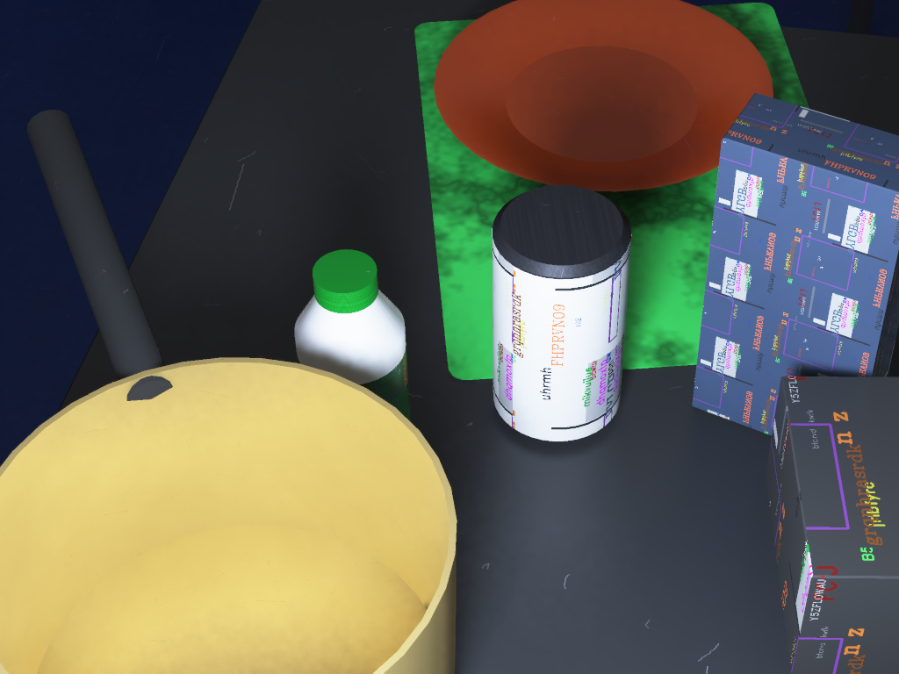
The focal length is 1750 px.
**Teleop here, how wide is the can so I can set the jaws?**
around 0.064 metres

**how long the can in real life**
around 0.132 metres

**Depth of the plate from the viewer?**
around 1.094 metres

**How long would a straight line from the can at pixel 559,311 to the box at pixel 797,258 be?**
around 0.113 metres

